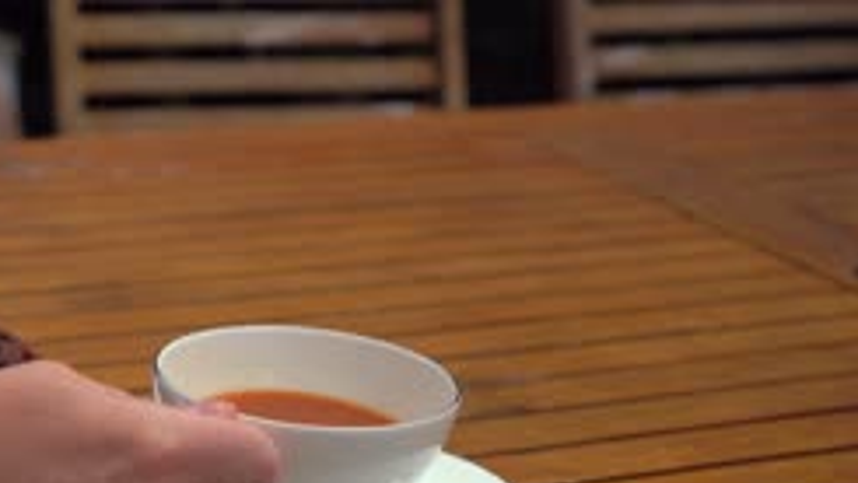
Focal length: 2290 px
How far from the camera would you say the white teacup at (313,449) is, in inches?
29.5 in
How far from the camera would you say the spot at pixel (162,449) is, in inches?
28.3 in
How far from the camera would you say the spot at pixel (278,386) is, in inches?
33.0 in
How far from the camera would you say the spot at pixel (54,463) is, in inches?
27.9 in
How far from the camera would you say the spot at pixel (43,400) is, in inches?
28.1 in
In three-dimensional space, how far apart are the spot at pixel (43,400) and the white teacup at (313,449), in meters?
0.094 m
